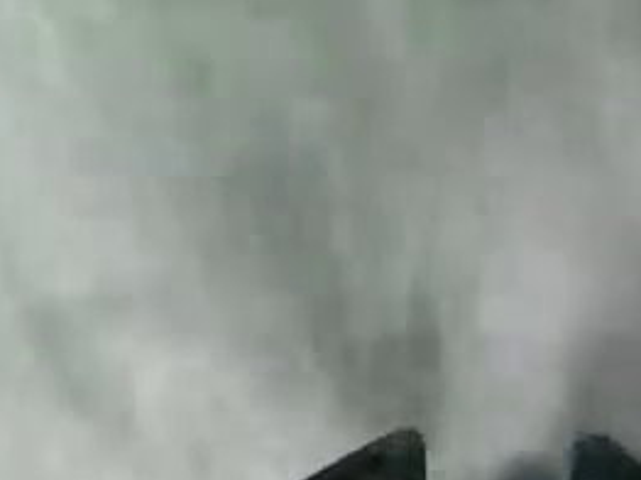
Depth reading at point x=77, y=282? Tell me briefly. The scene depth at point x=77, y=282 is 118 millimetres.
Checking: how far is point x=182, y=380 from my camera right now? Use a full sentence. From the viewpoint of this photo, point x=182, y=380 is 123 millimetres away.
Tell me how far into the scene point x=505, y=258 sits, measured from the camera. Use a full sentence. From where the picture was taken, point x=505, y=258 is about 110 millimetres away.
